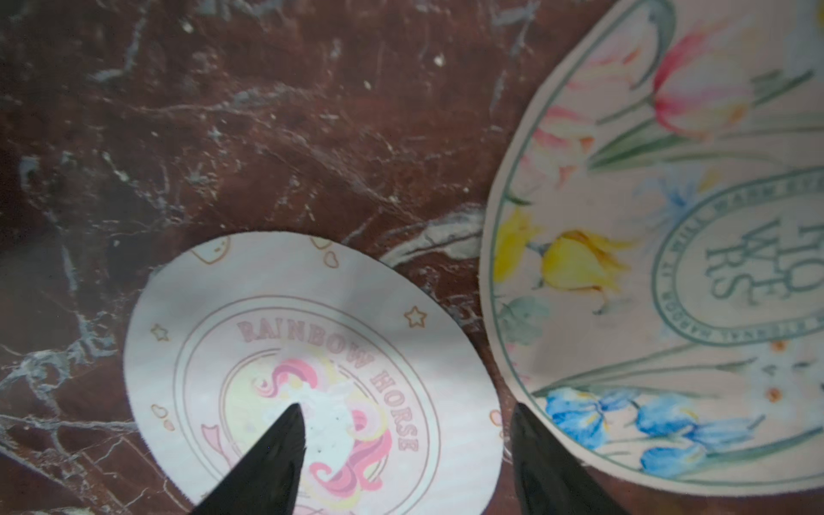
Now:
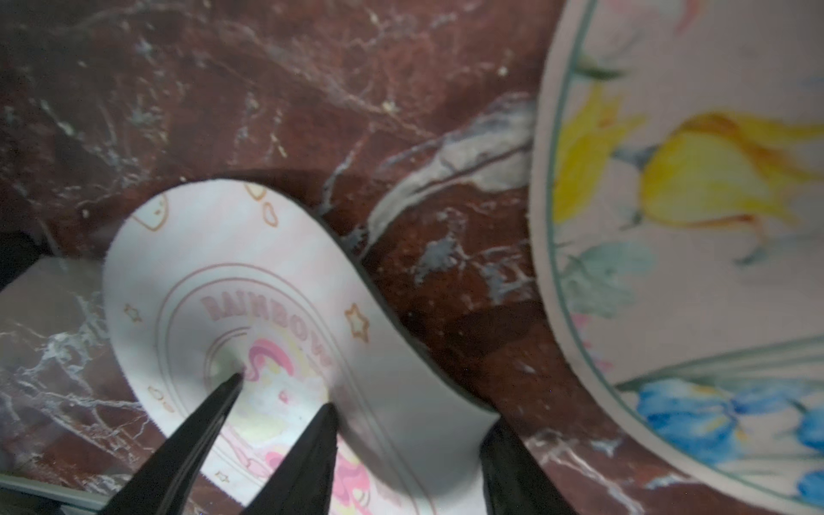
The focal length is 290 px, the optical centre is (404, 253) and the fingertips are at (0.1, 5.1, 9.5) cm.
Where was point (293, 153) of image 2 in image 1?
[320, 219]
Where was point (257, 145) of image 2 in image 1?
[292, 210]
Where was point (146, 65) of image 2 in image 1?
[213, 144]
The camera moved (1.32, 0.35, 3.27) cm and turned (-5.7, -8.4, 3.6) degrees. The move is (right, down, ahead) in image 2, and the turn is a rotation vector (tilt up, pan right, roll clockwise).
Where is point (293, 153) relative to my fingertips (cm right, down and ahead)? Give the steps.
Match in image 1: (320, 219)
Lens distortion: small
Corrected for the turn = (320, 219) rotated by (5.7, 8.4, -3.6) degrees = (361, 195)
Disparity in x = 361 - 293 = 68 px
Pixels from centre = 361 - 404 = -43 px
Depth = (focal length * move right - pixels from centre * move ahead) / disparity = (290 * 1.32 - (-43) * 3.27) / 68 = (382.8 - (-140.61)) / 68 = 523.41 / 68 = 7.7 cm
Right of the camera: about -2.9 cm
Down from the camera: about -2.5 cm
Offset = (right, down, depth) - fingertips = (-2.9, -2.5, 7.7) - (0.1, 5.1, 9.5) = (-3.0, -7.6, -1.8) cm
Would closing now pinch that exact spot? no
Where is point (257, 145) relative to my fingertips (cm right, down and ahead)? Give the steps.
Match in image 1: (292, 210)
Lens distortion: small
Corrected for the turn = (292, 210) rotated by (5.7, 8.4, -3.6) degrees = (334, 188)
Disparity in x = 334 - 257 = 77 px
Pixels from centre = 334 - 404 = -70 px
Depth = (focal length * move right - pixels from centre * move ahead) / disparity = (290 * 1.32 - (-70) * 3.27) / 77 = (382.8 - (-228.9)) / 77 = 611.7 / 77 = 7.9 cm
Right of the camera: about -4.0 cm
Down from the camera: about -2.7 cm
Offset = (right, down, depth) - fingertips = (-4.0, -2.7, 7.9) - (0.1, 5.1, 9.5) = (-4.1, -7.8, -1.6) cm
Would closing now pinch that exact spot? no
